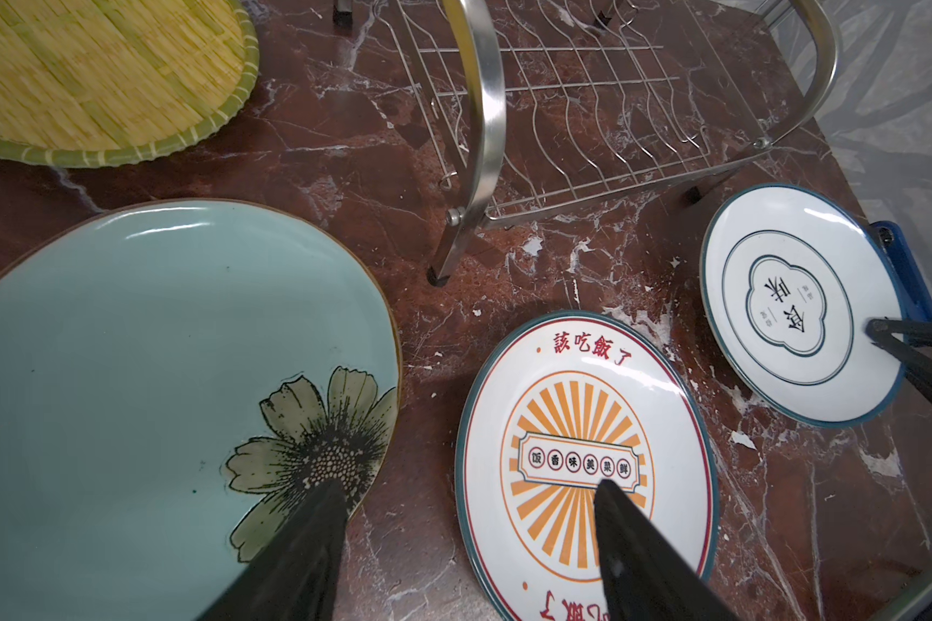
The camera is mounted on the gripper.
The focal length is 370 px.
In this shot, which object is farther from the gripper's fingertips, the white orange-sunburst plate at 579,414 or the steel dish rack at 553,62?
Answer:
the steel dish rack
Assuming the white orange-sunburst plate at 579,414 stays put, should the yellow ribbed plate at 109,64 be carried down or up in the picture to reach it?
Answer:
down
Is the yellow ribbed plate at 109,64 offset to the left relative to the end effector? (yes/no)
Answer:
yes
